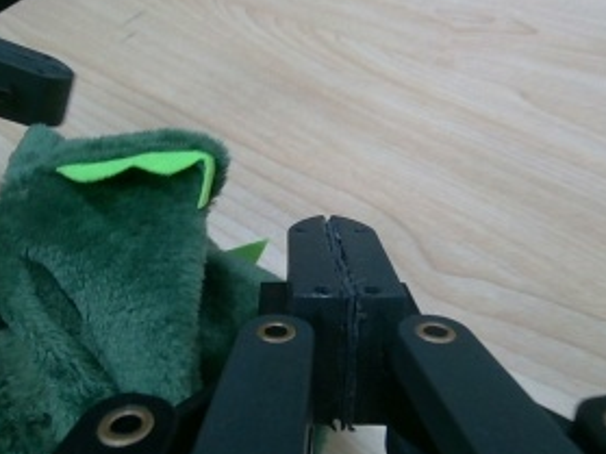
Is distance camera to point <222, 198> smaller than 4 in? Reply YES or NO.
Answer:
NO
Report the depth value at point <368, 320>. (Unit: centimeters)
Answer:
7.8 cm
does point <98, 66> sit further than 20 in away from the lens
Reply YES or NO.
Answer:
NO
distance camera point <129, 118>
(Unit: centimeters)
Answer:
28.4 cm
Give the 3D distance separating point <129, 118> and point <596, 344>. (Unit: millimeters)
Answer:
260 mm
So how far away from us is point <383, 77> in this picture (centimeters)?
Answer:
26.3 cm
